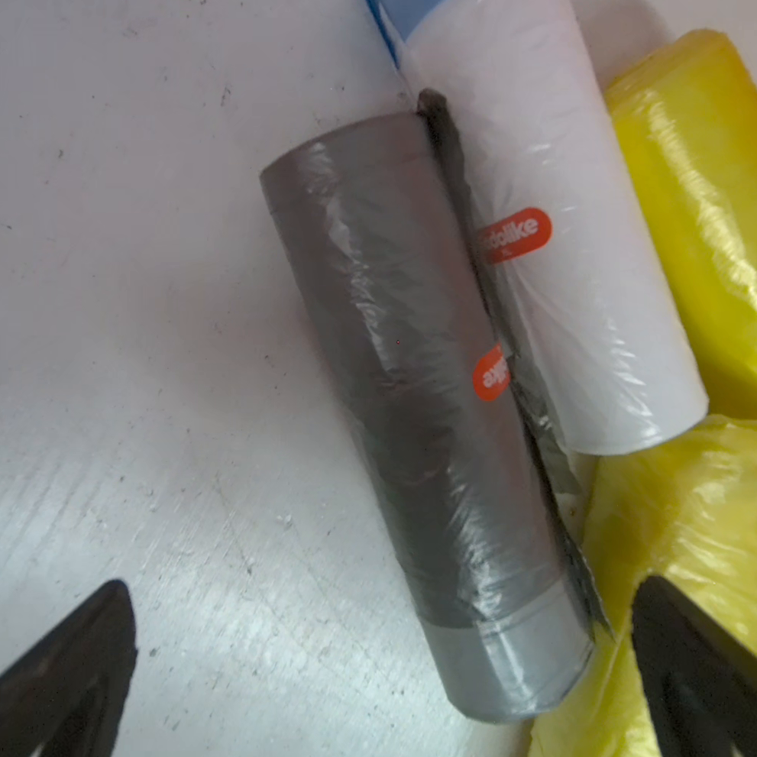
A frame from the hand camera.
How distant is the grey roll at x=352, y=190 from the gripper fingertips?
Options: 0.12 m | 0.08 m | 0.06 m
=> 0.08 m
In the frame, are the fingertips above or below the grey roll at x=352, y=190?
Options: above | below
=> below
